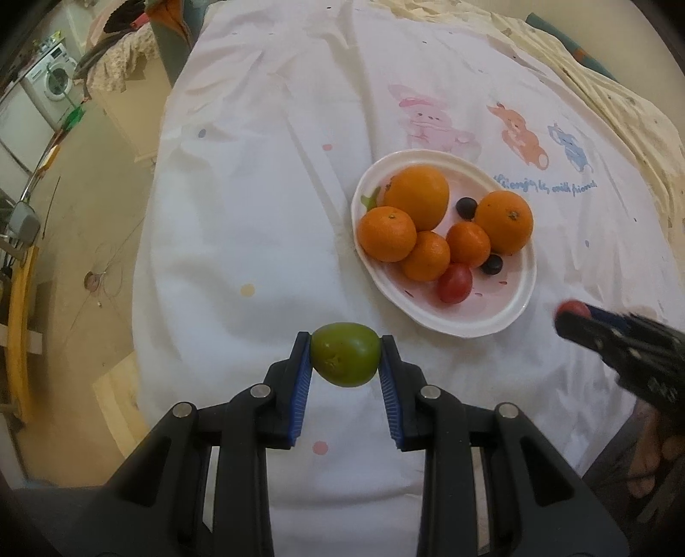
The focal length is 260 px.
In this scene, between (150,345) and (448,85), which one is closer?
(150,345)

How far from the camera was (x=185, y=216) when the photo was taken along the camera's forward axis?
19.6cm

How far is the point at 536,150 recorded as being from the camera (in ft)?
1.004

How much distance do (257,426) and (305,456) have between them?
12.1 centimetres

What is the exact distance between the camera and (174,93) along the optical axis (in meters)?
0.245

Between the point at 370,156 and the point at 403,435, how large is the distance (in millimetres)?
259

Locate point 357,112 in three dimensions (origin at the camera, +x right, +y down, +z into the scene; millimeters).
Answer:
(16, -198, 277)

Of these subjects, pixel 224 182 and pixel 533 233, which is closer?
pixel 224 182

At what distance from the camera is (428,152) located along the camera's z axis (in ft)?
0.837

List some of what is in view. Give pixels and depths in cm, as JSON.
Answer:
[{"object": "small tomato", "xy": [455, 283], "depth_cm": 20.4}, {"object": "plate", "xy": [520, 302], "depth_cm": 20.5}, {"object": "white cloth", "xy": [240, 240], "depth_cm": 19.6}, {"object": "green fruit", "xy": [345, 354], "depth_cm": 10.5}]

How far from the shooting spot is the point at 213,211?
7.78 inches

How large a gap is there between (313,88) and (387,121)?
11.1 cm

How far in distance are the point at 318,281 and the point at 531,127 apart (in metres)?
0.458

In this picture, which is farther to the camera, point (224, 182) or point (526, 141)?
point (526, 141)

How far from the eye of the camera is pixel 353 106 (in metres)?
0.279

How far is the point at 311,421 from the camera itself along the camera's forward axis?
0.542 feet

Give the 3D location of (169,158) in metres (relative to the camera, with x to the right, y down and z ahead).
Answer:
(-0.192, -0.129, 0.223)

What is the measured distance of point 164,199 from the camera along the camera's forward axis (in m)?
0.206
